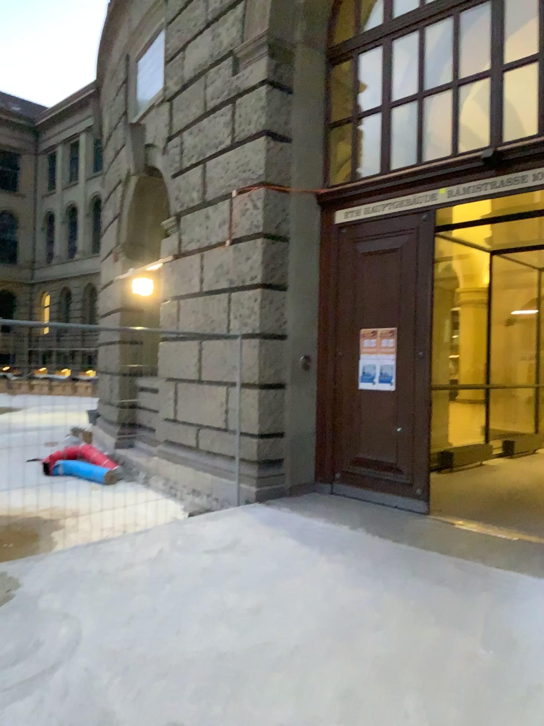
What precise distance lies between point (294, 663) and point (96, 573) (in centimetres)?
168

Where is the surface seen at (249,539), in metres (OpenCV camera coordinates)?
(-0.16, 1.39, 4.55)

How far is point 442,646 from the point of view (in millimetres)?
3088

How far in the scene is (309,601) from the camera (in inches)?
142

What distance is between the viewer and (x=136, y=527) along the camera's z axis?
4875 mm

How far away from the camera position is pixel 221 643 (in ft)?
10.2

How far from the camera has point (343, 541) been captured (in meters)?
4.55

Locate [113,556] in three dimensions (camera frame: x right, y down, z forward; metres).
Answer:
(-1.10, 1.41, 4.22)

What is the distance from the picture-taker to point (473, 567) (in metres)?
4.16

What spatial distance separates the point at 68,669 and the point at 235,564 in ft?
4.91

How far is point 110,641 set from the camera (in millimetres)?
3129

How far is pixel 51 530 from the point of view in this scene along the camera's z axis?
4516mm

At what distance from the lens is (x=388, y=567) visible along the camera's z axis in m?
4.12

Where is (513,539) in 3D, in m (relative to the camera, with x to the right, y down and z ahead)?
(1.92, 1.45, 4.77)
